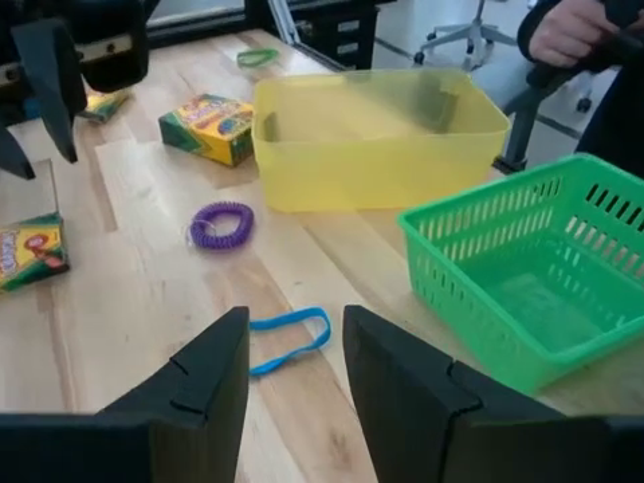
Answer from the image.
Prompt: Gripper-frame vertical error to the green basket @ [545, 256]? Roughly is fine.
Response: Move 5 cm down.

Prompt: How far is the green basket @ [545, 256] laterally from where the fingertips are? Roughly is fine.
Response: Around 19 cm right.

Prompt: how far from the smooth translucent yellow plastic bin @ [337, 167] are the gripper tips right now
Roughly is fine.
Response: That's about 23 cm.

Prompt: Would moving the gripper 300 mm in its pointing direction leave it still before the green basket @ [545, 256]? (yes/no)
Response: No.

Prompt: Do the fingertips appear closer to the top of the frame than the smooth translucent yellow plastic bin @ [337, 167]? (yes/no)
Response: No.

